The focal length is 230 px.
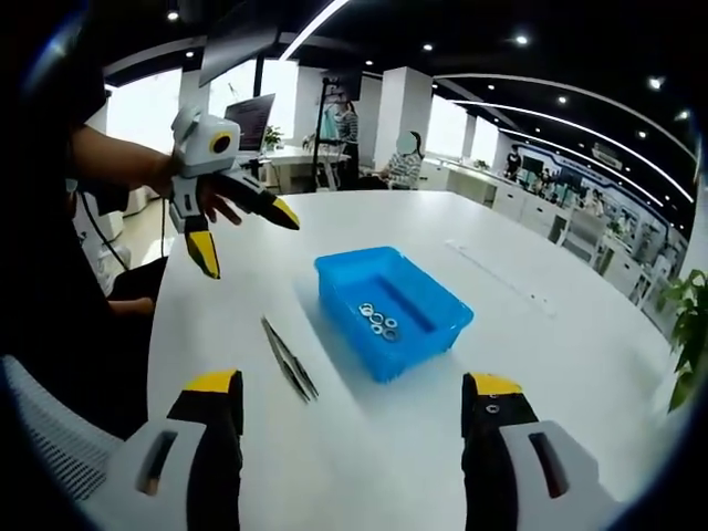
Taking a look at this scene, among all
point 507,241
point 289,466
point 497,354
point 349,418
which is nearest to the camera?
point 289,466

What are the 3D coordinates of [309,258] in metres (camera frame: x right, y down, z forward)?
(-0.078, -0.021, 0.395)

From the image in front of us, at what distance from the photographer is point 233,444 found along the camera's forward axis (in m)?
0.073

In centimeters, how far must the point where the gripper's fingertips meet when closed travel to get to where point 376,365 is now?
8.3

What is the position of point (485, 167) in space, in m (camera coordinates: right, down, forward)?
(2.946, -2.333, 4.358)

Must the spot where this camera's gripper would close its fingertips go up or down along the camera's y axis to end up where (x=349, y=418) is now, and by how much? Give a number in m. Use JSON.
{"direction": "down", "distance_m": 0.067}

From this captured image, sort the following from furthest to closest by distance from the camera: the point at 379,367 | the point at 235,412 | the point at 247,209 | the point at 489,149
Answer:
the point at 489,149 → the point at 247,209 → the point at 379,367 → the point at 235,412

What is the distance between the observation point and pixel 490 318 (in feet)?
0.995

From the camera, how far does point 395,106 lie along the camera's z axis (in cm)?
342.3

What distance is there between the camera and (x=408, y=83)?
309.7 cm

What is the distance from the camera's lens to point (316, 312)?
28.5cm

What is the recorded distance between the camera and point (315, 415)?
17.3cm

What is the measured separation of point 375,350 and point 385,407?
0.058 metres

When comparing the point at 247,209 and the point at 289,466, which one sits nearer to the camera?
the point at 289,466

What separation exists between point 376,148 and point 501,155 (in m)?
3.662

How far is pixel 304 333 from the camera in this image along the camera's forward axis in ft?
0.836

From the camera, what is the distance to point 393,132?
3636 millimetres

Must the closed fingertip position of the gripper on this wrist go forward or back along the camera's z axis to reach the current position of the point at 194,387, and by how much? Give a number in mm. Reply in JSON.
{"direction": "back", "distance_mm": 22}

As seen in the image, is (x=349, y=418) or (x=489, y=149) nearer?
(x=349, y=418)

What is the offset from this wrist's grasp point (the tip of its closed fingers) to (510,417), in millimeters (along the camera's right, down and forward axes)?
(73, 12, -45)

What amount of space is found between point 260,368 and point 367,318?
140 millimetres

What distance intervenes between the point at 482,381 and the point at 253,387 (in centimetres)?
19.1

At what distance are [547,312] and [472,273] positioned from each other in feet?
0.565

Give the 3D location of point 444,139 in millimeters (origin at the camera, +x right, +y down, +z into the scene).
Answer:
(2018, -2961, 4451)

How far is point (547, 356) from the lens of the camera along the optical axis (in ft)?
0.768

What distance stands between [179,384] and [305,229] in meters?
0.396
